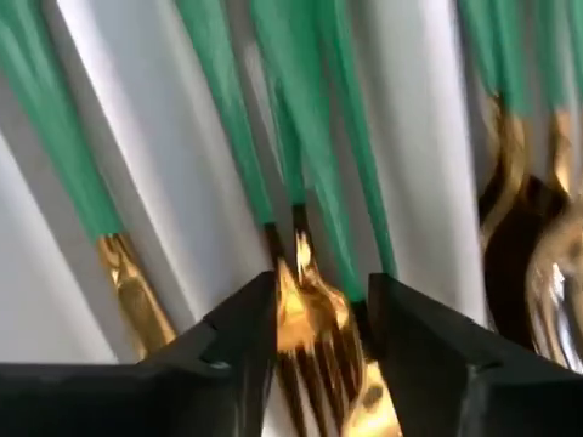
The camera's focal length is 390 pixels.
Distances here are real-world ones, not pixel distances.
distance point (262, 225) to point (276, 353):
3 centimeters.
depth reading for point (276, 353):
10 centimeters.
point (262, 225) z-depth:
10 centimeters.
